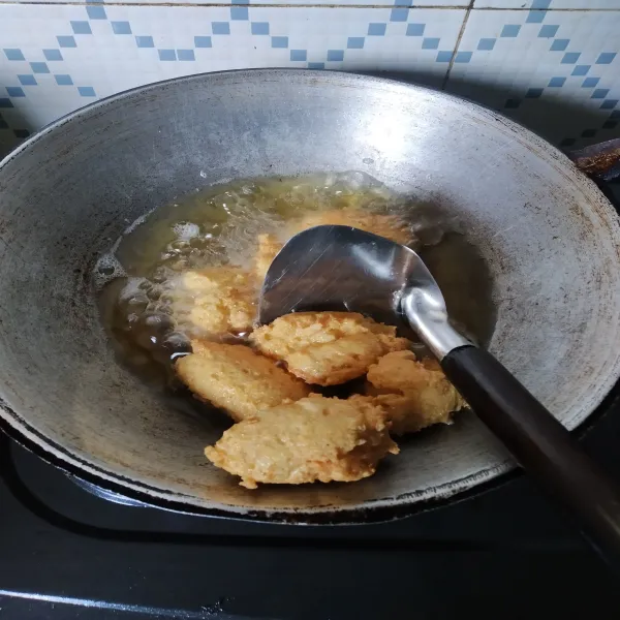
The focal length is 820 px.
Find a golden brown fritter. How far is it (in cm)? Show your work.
Location: (306, 442)
Edge pixels: (207, 455), (386, 434)
Span in the image = sqrt((386 - 207)**2 + (455 - 434)**2) = 180 px
Physical span ~ 9.0 cm
Distance from the camera = focal length * physical span / span in the image = 820 * 9.0 / 180 = 41.0 cm
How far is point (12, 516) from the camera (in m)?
0.44
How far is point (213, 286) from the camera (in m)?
0.51
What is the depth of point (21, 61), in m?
0.57
